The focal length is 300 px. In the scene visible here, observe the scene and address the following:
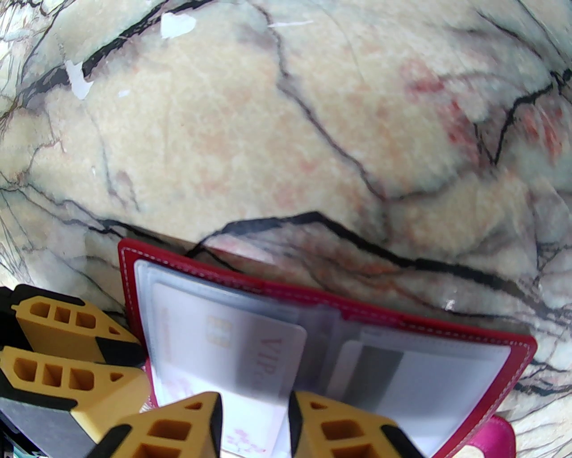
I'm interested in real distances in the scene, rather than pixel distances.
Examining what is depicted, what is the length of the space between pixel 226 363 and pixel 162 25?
0.12m

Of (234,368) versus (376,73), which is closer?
(376,73)

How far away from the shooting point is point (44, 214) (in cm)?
13.5

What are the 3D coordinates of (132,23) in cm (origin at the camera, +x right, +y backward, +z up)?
(-4.8, -8.4, 7.9)

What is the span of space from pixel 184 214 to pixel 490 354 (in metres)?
0.11

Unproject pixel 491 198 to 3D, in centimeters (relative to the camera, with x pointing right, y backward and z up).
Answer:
(6.2, -6.0, 0.9)

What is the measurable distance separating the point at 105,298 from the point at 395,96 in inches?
5.61

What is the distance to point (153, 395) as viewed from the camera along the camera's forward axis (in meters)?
0.13

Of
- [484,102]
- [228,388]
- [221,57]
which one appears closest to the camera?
[484,102]

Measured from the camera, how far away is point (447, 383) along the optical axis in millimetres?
72

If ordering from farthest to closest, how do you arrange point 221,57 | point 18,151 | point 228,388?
point 18,151 > point 228,388 > point 221,57

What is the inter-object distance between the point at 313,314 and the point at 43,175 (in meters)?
0.15

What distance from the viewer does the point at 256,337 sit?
90 millimetres

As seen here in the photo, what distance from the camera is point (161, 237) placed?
10.4 cm

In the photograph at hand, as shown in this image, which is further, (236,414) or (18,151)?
(18,151)

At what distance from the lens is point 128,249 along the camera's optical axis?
0.10 m

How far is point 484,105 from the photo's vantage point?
5.4cm

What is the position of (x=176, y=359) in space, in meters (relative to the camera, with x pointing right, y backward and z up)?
(-0.033, -0.108, -0.051)

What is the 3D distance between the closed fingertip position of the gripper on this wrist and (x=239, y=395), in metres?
0.02

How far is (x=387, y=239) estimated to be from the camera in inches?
2.96

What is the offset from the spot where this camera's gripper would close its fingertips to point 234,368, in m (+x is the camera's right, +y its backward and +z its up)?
(-0.010, -0.007, 0.001)

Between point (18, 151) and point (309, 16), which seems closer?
point (309, 16)

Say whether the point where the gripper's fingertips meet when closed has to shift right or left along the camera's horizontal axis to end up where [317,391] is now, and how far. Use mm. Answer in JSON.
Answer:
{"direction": "right", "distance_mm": 18}

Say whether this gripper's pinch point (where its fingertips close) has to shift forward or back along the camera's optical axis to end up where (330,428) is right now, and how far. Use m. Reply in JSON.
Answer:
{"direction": "back", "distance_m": 0.022}

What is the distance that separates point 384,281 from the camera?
0.08 metres

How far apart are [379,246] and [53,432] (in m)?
0.13

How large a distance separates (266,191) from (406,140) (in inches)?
1.62
